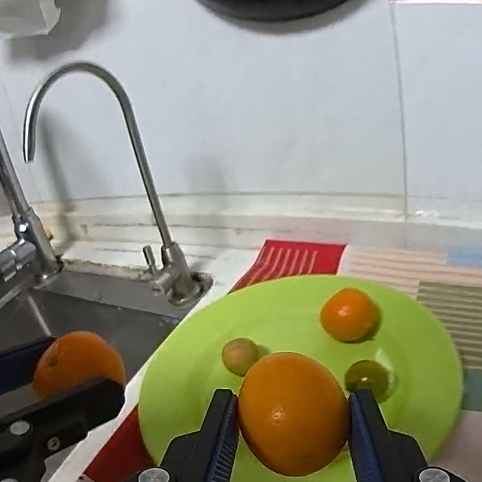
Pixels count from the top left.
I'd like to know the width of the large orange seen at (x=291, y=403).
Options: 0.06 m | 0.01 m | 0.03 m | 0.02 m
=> 0.03 m
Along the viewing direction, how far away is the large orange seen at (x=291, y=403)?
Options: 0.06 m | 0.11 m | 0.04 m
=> 0.11 m
